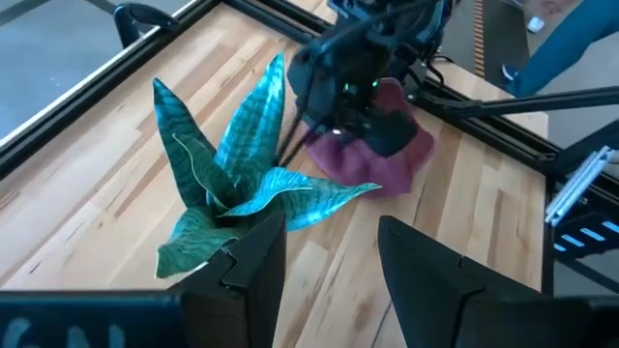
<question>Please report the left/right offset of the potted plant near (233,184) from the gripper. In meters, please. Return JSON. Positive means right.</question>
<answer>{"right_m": -0.085}</answer>
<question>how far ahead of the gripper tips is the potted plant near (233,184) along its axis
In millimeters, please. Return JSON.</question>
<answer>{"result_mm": 181}</answer>
